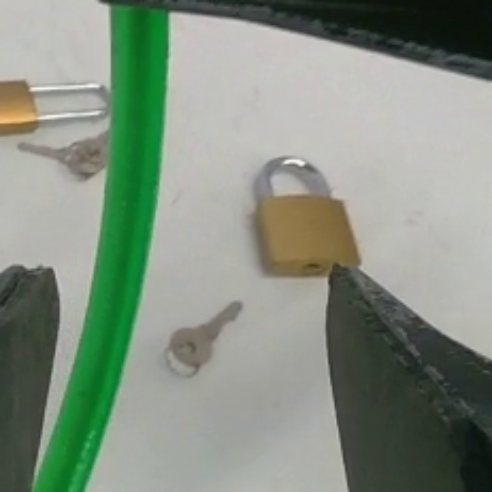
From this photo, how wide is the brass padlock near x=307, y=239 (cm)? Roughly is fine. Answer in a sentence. To fit around the brass padlock near x=307, y=239, the fingers should spread 5 centimeters.
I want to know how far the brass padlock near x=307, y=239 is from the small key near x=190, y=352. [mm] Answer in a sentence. The distance separating the brass padlock near x=307, y=239 and the small key near x=190, y=352 is roughly 86 millimeters.
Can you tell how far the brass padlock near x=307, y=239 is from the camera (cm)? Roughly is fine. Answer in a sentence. From the lens, the brass padlock near x=307, y=239 is about 42 centimeters away.
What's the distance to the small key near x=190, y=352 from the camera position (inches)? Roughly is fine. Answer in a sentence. The small key near x=190, y=352 lies at roughly 15 inches from the camera.
